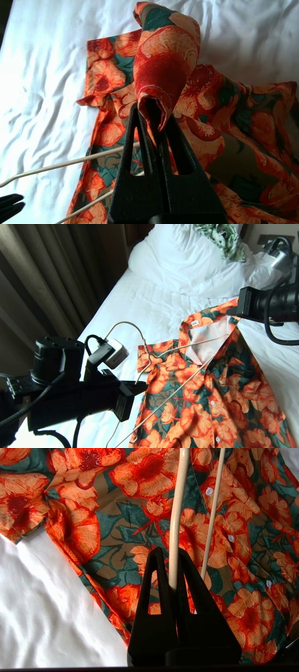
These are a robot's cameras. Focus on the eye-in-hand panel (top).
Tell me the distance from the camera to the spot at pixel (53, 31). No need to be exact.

22 in, roughly.

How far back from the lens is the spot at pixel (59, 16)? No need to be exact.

Maybe 23 in.

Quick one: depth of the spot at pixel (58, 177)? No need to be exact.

It's about 20 in away.

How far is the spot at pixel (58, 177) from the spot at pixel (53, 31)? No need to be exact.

Around 15 in, point to point.

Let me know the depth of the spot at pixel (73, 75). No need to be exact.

The camera is 21 in from the spot at pixel (73, 75).

